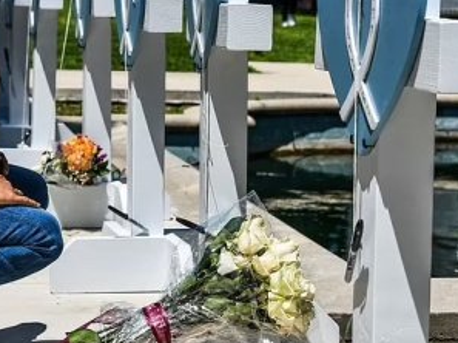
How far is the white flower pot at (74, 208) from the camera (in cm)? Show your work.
Edges: (50, 204), (108, 204)
Actual span ≈ 25.2 cm
Span in pixels = 108 - 50 = 58 px
Focal length ≈ 1520 px
Depth = focal length * actual span / span in pixels = 1520 * 25.2 / 58 = 660.4 cm
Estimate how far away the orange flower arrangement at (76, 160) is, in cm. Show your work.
Edges: (42, 161), (109, 160)
Actual span ≈ 28.7 cm
Span in pixels = sqrt((109 - 42)^2 + (161 - 160)^2) = 67 px
Depth = focal length * actual span / span in pixels = 1520 * 28.7 / 67 = 651.1 cm
